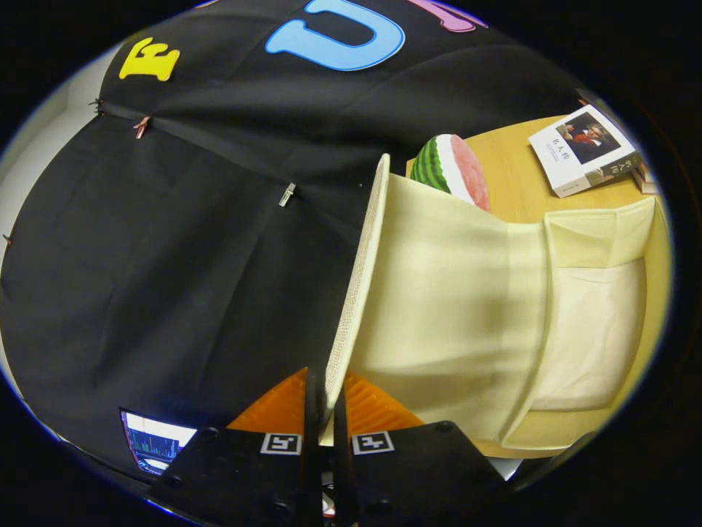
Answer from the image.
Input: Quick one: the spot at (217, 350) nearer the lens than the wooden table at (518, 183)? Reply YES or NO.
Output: NO
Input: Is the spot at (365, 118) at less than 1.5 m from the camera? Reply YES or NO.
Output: YES
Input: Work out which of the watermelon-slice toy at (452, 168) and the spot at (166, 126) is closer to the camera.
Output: The watermelon-slice toy at (452, 168), it seems.
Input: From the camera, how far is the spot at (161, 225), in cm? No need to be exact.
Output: Roughly 62 cm.
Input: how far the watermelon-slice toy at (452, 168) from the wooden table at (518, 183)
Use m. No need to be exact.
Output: That's roughly 0.17 m.
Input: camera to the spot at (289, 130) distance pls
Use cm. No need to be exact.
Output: 67 cm, roughly.
